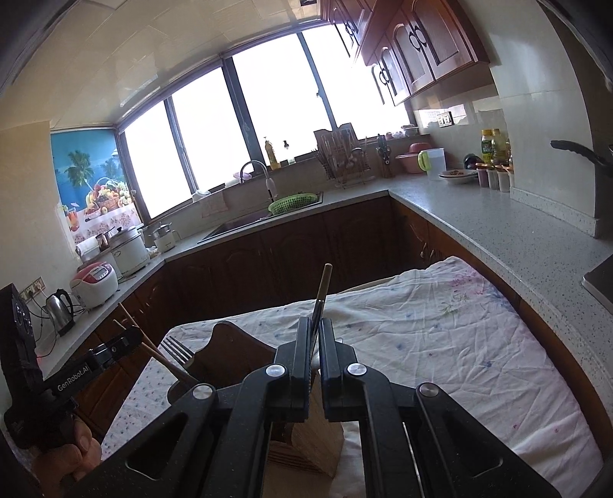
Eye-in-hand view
point (453,385) distance from viewpoint: 23 cm
distance point (453,385) to point (150,348): 34 cm
point (200,283) camera distance: 138 cm
